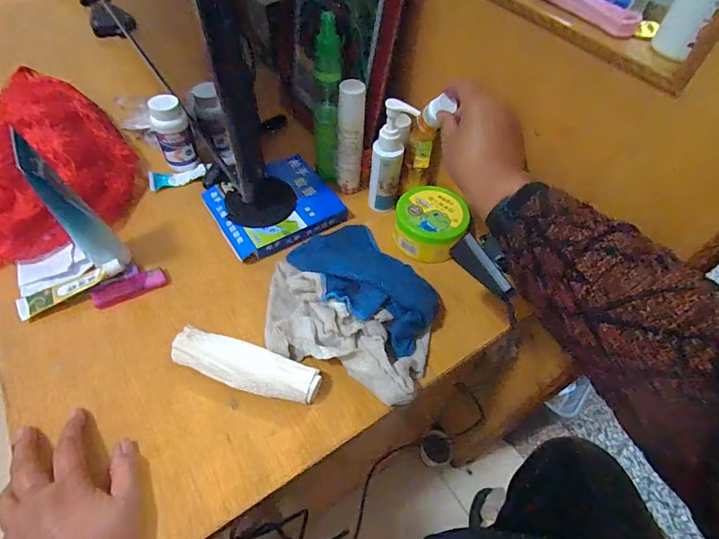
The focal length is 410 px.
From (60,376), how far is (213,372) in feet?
0.535

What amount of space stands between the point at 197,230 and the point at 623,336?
0.494 metres

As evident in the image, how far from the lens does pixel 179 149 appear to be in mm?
591

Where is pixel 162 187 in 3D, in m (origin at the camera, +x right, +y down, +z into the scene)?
(-0.289, -0.121, 0.598)

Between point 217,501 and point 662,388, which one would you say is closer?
point 662,388

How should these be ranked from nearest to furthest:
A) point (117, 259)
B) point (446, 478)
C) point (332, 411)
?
point (332, 411)
point (117, 259)
point (446, 478)

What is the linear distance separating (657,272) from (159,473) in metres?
0.435

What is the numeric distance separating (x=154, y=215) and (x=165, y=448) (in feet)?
1.053

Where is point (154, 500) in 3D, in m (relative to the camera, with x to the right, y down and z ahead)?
(-0.182, 0.206, 0.361)

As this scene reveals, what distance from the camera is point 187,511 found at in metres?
0.360

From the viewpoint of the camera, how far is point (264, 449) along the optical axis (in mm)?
393

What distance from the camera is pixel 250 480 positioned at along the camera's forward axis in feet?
1.241

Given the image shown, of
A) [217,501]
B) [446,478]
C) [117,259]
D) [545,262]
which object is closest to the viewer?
[545,262]

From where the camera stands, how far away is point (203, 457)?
0.388 metres

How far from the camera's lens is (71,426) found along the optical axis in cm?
38.0

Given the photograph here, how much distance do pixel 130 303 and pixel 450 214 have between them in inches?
15.99

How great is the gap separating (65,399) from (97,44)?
0.769 metres

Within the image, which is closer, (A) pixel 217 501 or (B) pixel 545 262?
(B) pixel 545 262

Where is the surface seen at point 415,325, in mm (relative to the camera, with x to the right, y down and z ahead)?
(63, 63, 453)

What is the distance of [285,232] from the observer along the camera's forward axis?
53.3 centimetres

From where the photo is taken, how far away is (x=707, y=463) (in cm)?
21.2

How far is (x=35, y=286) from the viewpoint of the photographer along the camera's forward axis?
48.4 cm

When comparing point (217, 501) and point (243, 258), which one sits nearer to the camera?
point (217, 501)
